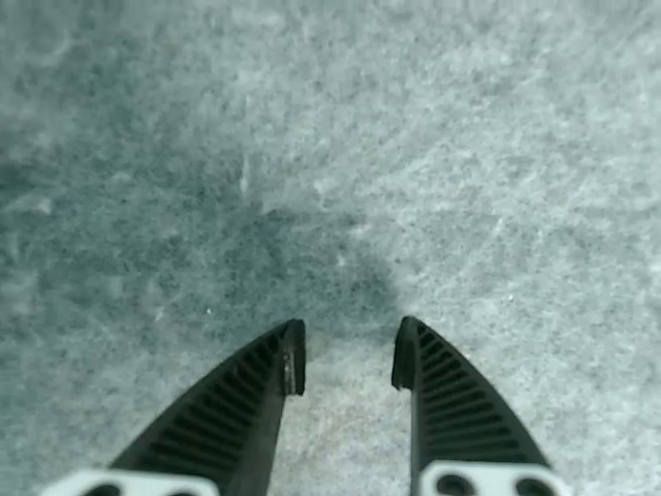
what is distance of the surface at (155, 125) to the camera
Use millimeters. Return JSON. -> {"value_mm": 130}
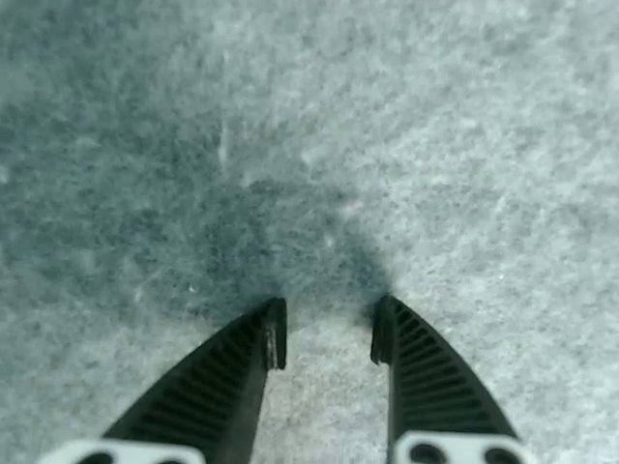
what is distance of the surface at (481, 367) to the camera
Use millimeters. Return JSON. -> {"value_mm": 124}
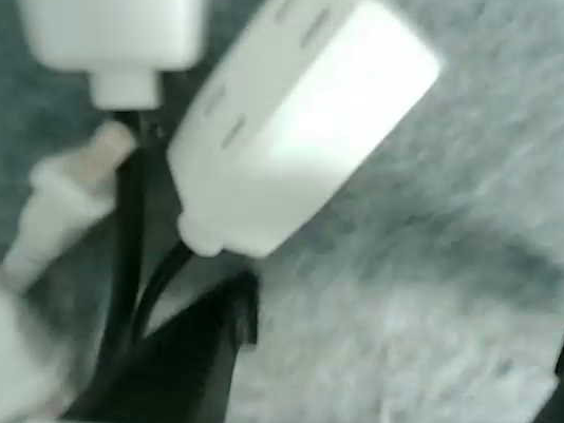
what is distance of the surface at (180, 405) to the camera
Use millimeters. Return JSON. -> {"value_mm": 83}
